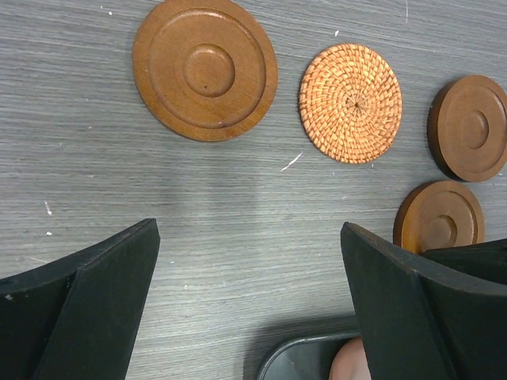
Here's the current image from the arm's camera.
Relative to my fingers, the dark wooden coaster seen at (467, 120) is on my right.
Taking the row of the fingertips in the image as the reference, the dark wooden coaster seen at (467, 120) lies above it.
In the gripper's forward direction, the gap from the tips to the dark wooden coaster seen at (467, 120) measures 17.5 cm.
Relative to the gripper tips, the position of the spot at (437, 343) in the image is lower.
